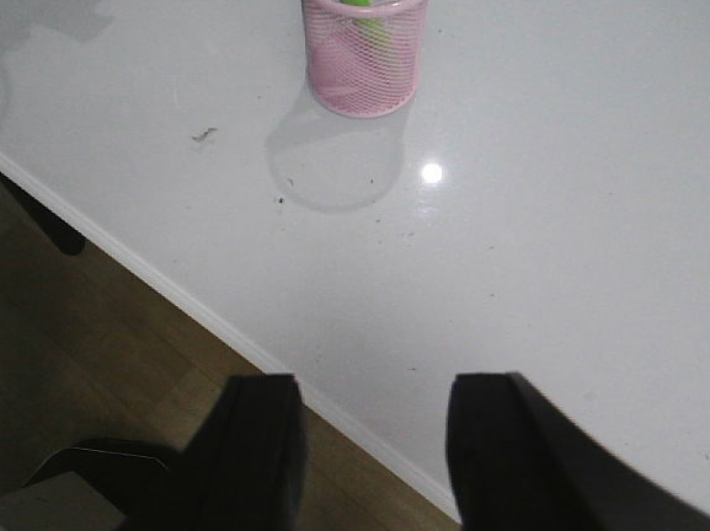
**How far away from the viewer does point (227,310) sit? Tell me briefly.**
Maybe 0.37 metres.

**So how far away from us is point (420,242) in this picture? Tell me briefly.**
Close to 0.39 metres.

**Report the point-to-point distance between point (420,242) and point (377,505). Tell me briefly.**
That's roughly 0.77 metres.

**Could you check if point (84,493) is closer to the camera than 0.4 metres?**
no

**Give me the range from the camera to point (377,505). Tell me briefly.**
It's 1.03 metres away.

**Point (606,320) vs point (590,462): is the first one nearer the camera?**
no

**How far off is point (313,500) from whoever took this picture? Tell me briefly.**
Maybe 1.03 metres.

